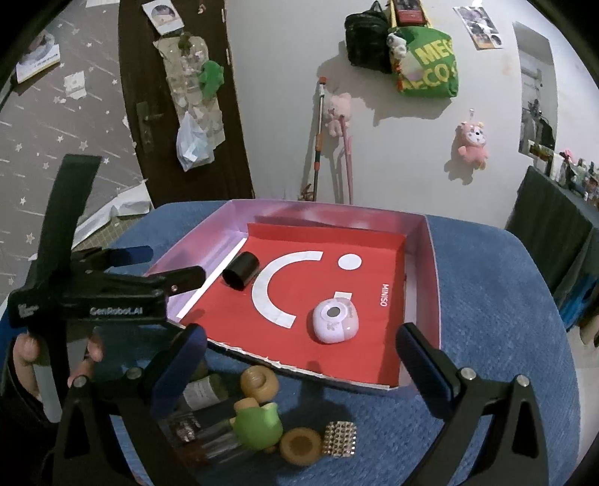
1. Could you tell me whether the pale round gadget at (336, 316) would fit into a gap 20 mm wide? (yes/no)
No
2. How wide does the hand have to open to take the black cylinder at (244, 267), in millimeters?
36 mm
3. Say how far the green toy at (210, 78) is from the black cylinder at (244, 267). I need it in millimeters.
1216 mm
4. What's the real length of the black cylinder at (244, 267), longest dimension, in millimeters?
54 mm
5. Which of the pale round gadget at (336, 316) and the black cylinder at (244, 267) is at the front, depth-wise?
The pale round gadget
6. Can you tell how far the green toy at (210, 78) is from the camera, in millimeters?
874 mm
